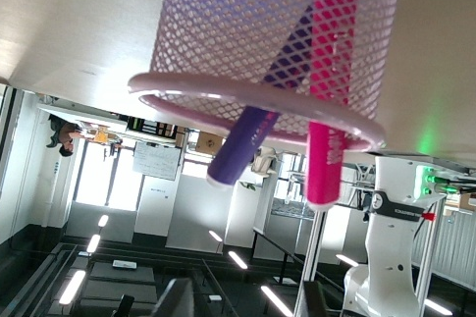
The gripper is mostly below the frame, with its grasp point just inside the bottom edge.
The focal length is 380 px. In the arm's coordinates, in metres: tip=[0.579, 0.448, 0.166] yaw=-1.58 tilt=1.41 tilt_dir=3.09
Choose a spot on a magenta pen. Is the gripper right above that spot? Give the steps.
Magenta pen: at (325, 162)
Where the gripper would land: (281, 136)
Gap right in the picture: about 0.017 m
Gap up in the picture: about 0.033 m (as if seen from straight overhead; perspective puts the point's pixel below the landing spot)
Picture right, in the arm's axes = (cos(yaw), sin(yaw)) = (cos(-1.58), sin(-1.58)) = (-0.009, -1.000)
Picture up, in the arm's axes = (-sin(yaw), cos(yaw)) = (1.000, -0.009)
Move = gap right * picture right + gap up * picture up = 0.017 * (-0.009, -1.000) + 0.033 * (1.000, -0.009) = (0.033, -0.017) m
New position = tip + move = (0.579, 0.448) + (0.033, -0.017) = (0.612, 0.431) m
Length of the move = sqrt(0.033^2 + (-0.017)^2) = 0.037 m
Lined up (within 0.02 m)? 0.037 >= 0.02, so no
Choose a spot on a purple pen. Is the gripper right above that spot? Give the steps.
Purple pen: at (241, 147)
Where the gripper would land: (281, 136)
Gap right in the picture: about -0.012 m
Gap up in the picture: about 0.042 m (as if seen from straight overhead; perspective puts the point's pixel below the landing spot)
Picture right, in the arm's axes = (cos(yaw), sin(yaw)) = (cos(-1.58), sin(-1.58)) = (-0.009, -1.000)
Picture up, in the arm's axes = (-sin(yaw), cos(yaw)) = (1.000, -0.009)
Move = gap right * picture right + gap up * picture up = -0.012 * (-0.009, -1.000) + 0.042 * (1.000, -0.009) = (0.042, 0.012) m
New position = tip + move = (0.579, 0.448) + (0.042, 0.012) = (0.621, 0.460) m
Length of the move = sqrt(0.042^2 + 0.012^2) = 0.044 m
Lined up (within 0.02 m)? 0.044 >= 0.02, so no
